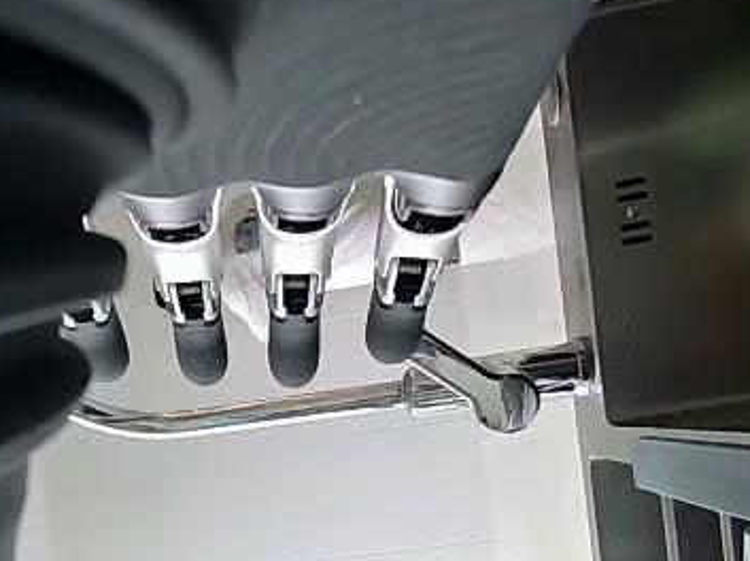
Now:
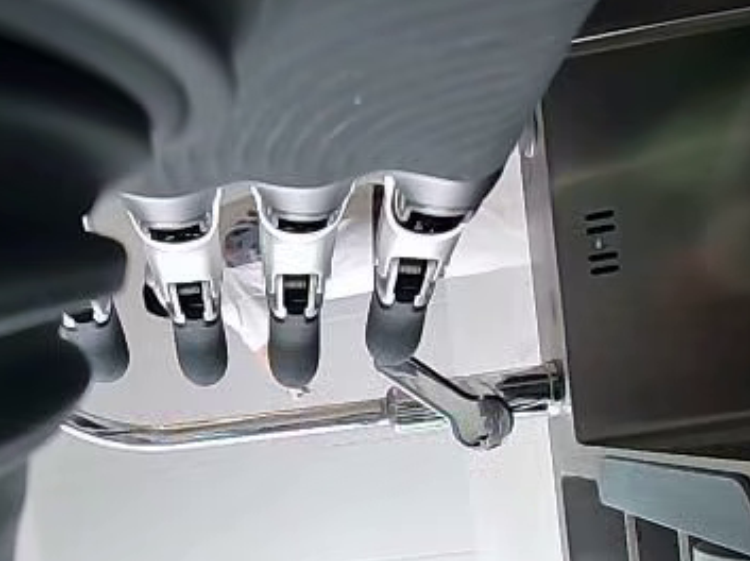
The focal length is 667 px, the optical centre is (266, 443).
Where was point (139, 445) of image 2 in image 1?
[146, 432]
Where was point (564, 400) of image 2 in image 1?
[593, 379]
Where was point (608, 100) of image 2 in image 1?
[640, 61]
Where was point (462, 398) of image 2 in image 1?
[484, 378]
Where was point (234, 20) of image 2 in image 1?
on the gripper
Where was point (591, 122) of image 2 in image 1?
[622, 84]
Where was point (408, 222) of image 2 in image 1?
on the gripper
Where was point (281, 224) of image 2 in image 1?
on the gripper
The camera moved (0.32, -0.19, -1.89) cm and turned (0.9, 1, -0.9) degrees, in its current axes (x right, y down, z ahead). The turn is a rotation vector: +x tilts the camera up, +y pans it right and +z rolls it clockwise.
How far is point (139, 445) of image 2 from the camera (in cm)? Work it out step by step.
Match in image 1: (146, 432)
Lens distortion: small
With the camera's turn undone = (146, 432) rotated by (-0.9, -1, 0.9) degrees = (134, 440)
Parallax in x = 134 - 139 = -5 px, too small to triangulate
Estimated depth ≈ 54.3 cm
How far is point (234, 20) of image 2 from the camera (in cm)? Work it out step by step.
Match in image 1: it moves with the camera, so can't triangulate
Estimated depth ≈ 6.3 cm
